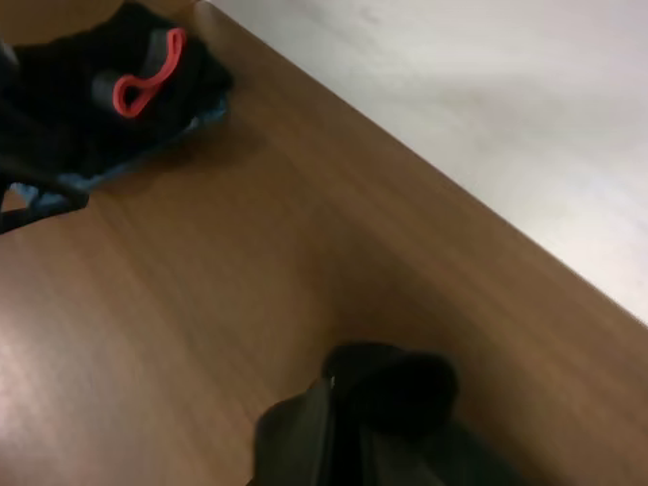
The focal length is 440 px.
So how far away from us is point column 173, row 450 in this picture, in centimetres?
46.3 cm
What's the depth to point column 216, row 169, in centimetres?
68.3 cm
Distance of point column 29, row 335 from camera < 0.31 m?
no
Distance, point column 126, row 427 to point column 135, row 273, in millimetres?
195 mm
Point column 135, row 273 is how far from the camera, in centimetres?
58.8 cm
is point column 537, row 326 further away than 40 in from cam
no
